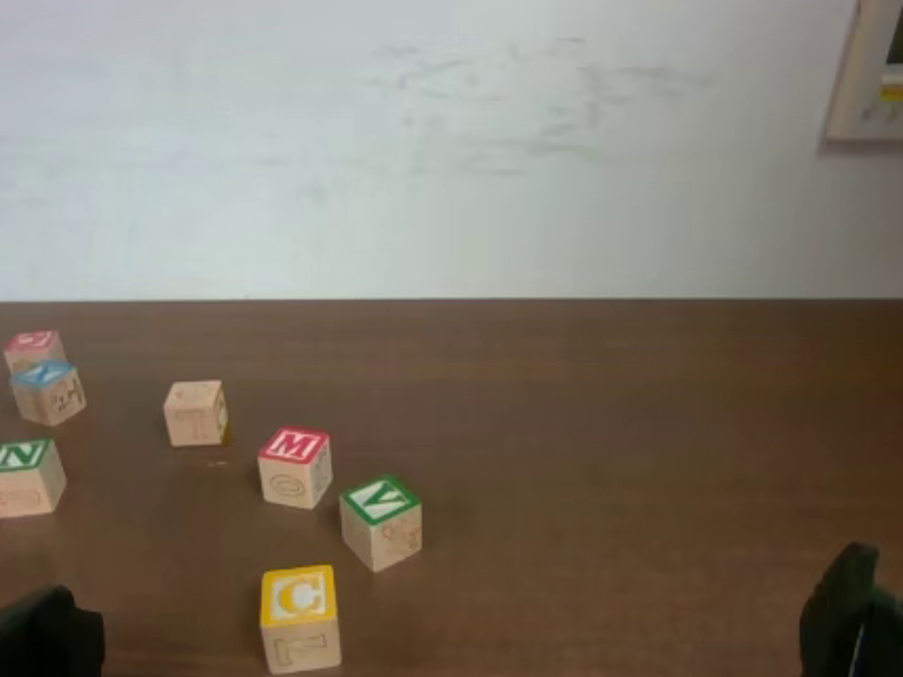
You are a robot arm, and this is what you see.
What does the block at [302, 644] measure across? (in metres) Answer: 0.030 m
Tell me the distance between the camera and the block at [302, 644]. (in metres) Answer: 0.281 m
